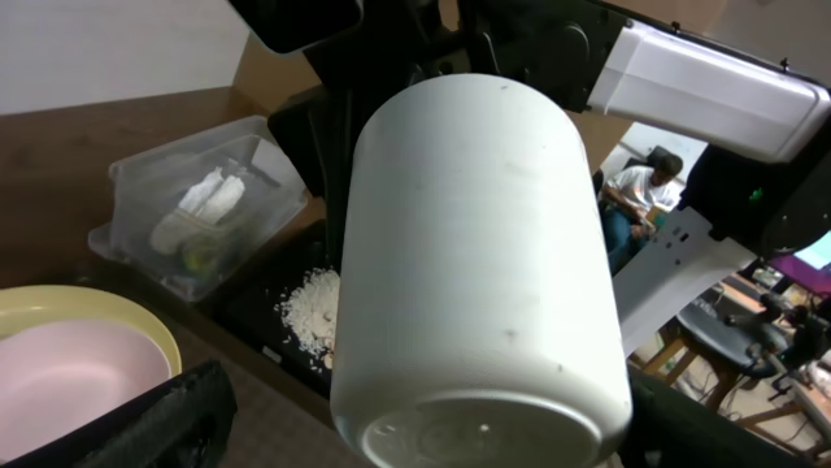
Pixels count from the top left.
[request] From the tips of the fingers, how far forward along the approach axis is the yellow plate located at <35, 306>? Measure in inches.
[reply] 9.0 inches.
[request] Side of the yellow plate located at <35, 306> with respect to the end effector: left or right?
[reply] Left.
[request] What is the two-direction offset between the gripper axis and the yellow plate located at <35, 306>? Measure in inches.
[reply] 13.1 inches to the left, then 5.7 inches down.
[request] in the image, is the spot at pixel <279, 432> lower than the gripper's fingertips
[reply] Yes.
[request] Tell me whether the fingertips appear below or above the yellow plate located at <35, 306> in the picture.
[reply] Below.
